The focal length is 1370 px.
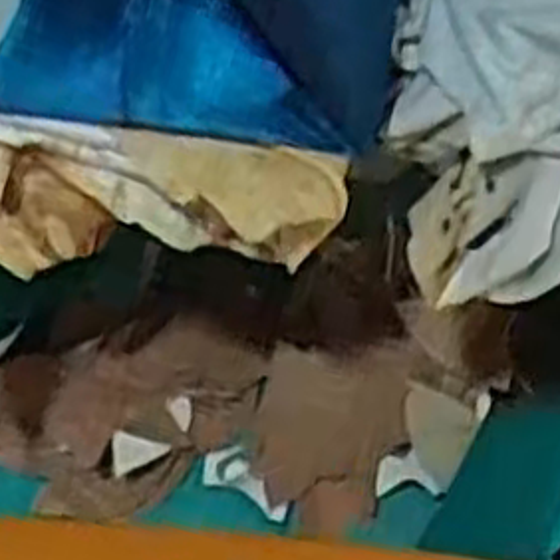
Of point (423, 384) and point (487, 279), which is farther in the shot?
point (423, 384)

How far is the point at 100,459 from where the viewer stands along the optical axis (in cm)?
81.4

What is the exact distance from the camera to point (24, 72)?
2.014ft

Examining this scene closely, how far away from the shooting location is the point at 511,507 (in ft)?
2.552

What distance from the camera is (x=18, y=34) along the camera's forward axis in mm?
616

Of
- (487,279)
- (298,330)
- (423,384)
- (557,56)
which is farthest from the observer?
(298,330)

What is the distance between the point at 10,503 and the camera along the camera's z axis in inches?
32.42

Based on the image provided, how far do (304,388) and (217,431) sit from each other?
6.1 centimetres

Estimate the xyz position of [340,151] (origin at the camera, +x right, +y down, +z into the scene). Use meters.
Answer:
(0.028, -0.058, 0.619)

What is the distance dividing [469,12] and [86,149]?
7.17 inches

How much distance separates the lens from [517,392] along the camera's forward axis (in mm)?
814

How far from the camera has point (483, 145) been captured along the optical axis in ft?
1.937

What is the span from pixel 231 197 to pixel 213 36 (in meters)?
0.071

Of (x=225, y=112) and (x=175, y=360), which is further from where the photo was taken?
(x=175, y=360)

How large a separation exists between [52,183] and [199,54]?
0.104 metres

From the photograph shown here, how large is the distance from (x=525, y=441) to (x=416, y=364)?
0.265 feet

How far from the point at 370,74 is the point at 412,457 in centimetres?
27.4

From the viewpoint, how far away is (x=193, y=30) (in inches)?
23.42

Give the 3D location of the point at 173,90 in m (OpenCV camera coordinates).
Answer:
(-0.047, -0.084, 0.607)

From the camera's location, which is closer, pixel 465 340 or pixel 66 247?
pixel 66 247

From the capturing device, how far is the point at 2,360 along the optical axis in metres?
0.860

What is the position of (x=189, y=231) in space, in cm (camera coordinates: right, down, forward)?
(-4.1, -2.3, 63.4)

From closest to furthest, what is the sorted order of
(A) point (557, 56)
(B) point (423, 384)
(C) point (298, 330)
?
(A) point (557, 56) → (B) point (423, 384) → (C) point (298, 330)
